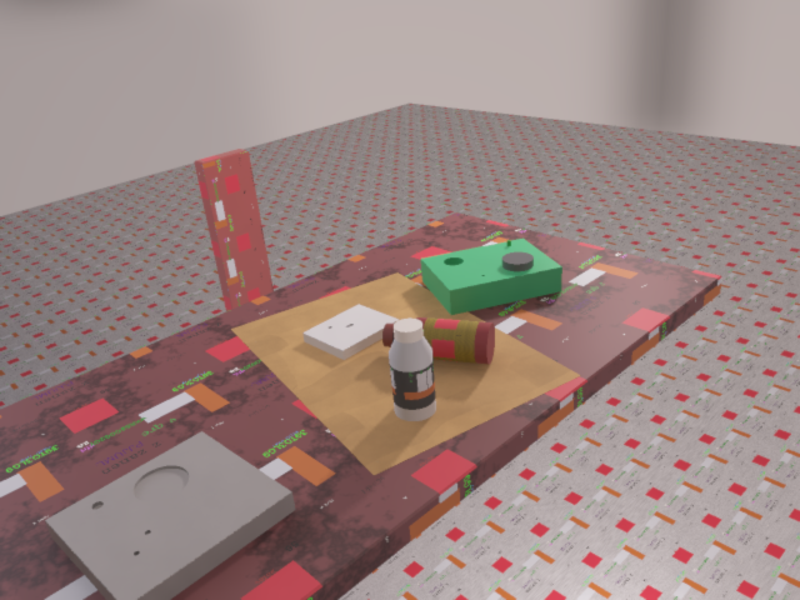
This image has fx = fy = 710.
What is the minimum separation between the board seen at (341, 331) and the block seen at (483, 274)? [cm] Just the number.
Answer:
7.5
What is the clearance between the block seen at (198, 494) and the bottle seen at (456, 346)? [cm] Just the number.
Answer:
24.2
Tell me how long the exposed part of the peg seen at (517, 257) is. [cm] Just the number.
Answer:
1.1
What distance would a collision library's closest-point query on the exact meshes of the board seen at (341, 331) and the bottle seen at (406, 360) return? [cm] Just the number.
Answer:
12.2
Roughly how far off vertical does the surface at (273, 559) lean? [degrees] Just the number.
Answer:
90
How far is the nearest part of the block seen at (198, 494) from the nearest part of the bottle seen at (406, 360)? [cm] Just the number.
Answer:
16.1
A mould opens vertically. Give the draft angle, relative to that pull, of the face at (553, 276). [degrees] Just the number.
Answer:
0
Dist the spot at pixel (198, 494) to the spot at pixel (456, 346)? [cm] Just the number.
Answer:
33.4
